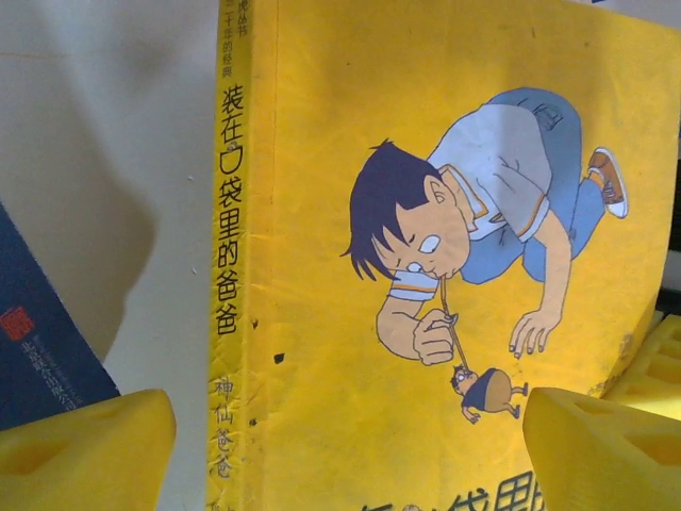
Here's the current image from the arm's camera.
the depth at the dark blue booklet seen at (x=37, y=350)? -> 10.5 centimeters
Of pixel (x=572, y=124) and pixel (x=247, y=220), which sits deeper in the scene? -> Pixel (x=572, y=124)
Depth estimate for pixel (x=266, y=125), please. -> 8.6 centimeters
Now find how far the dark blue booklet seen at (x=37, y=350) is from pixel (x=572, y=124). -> 15.8 centimeters
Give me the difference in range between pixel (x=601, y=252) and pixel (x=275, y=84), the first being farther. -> 4.4 centimeters
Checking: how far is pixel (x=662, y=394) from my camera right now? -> 12.7 centimeters
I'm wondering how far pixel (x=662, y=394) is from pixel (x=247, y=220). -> 13.5 centimeters
